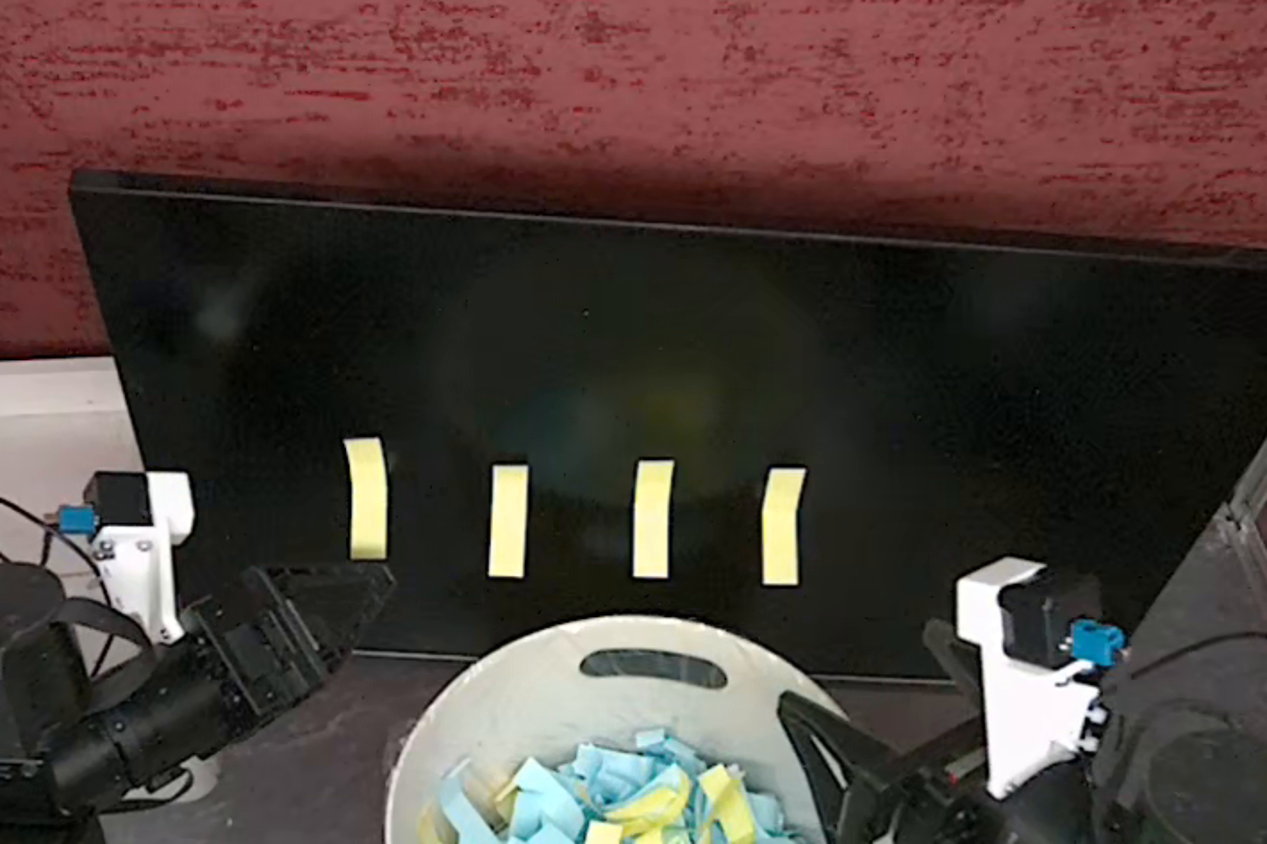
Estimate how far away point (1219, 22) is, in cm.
92.4
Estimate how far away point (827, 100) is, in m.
0.969
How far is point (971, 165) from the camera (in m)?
1.009
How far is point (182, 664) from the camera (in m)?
0.617
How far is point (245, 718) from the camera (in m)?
0.615
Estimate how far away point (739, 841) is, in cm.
74.9
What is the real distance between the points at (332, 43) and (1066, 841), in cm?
73.6
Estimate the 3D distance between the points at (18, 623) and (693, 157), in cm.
67.8
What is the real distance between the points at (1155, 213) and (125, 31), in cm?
81.1
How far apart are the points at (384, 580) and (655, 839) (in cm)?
20.8
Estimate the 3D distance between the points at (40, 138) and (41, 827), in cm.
65.7
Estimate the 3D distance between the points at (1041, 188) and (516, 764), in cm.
63.0
